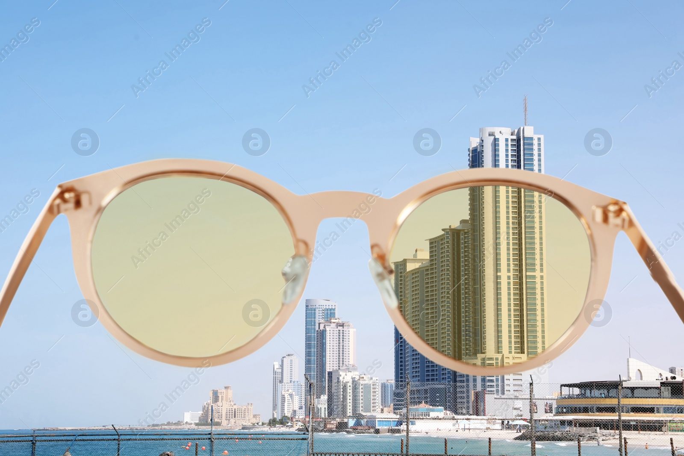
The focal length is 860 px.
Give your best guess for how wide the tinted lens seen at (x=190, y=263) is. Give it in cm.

around 4.7 cm

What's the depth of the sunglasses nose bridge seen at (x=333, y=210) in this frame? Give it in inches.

around 8.6 in

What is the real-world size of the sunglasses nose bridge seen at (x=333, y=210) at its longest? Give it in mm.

around 24 mm

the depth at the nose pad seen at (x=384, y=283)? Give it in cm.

around 22.1 cm

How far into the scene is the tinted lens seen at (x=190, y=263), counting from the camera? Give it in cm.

around 22.0 cm

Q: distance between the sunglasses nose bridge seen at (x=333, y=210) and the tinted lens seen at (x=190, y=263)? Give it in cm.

around 3.9 cm

